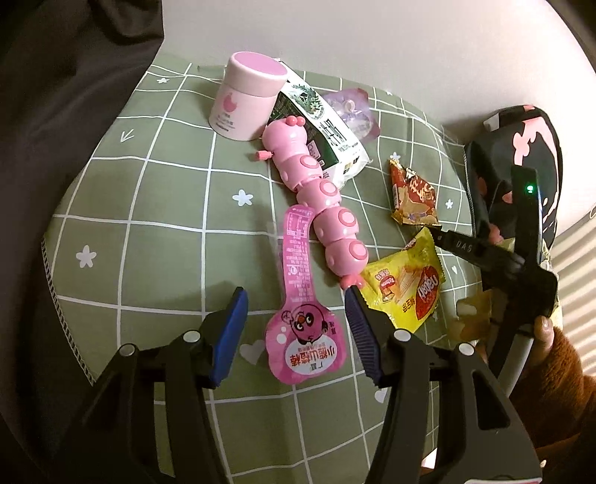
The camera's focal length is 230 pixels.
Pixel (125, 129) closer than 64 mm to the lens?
no
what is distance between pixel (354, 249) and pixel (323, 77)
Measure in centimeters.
The direct distance between pixel (354, 249) and pixel (323, 77) works out to 22.3 cm.
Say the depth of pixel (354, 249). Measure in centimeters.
From where the picture was taken, pixel (354, 249) is about 15.2 cm away.
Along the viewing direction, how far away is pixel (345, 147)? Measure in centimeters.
The camera sees pixel (345, 147) at a depth of 19.2 cm.
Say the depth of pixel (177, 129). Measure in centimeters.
Pixel (177, 129) is at a depth of 15.3 cm.
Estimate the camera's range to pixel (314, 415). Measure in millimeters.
In camera coordinates, pixel (314, 415) has a depth of 108 mm.
